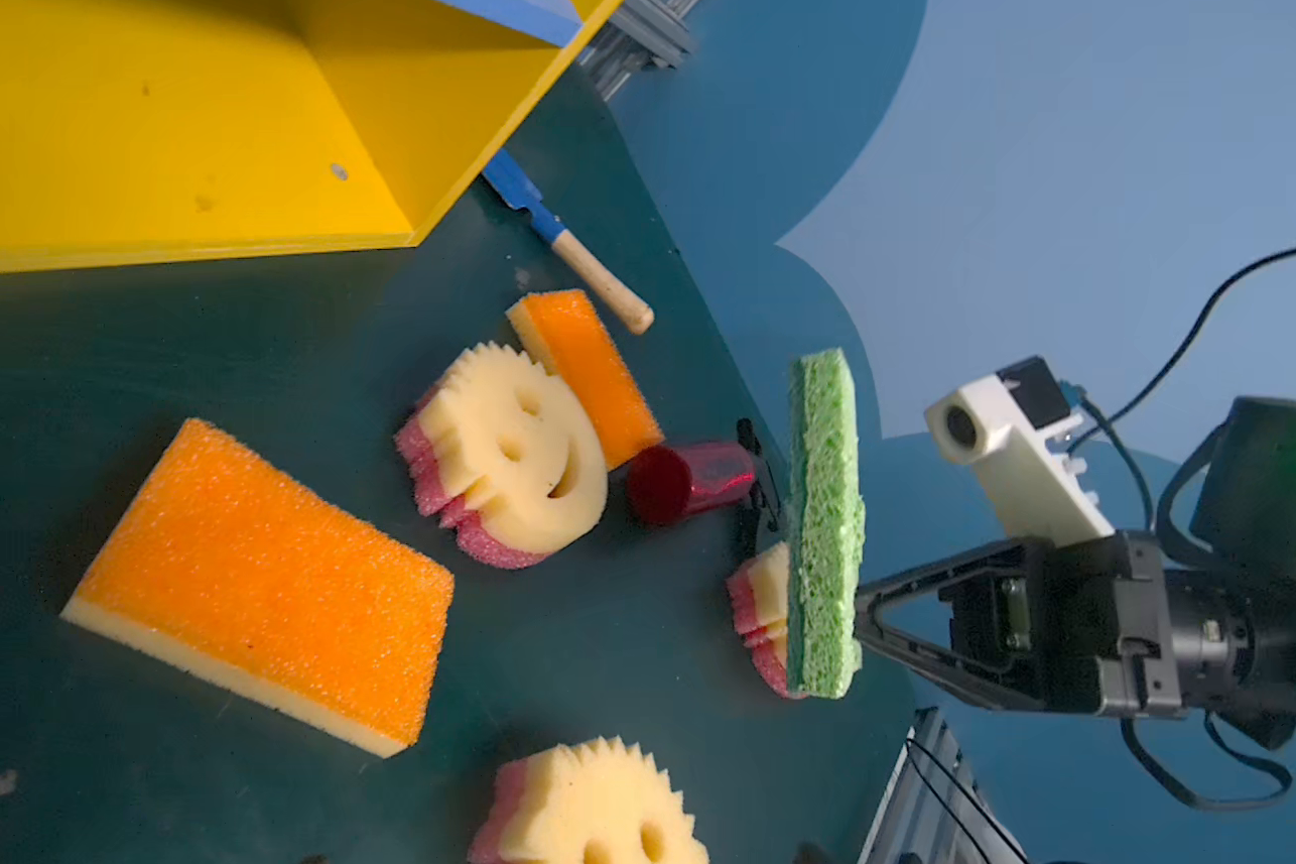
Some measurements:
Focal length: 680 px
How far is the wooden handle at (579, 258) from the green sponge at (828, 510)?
My estimate is 30.9 cm.
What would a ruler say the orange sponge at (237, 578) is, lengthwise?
Around 11.4 cm, longest side.
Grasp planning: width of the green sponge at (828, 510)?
I'd estimate 2.7 cm.
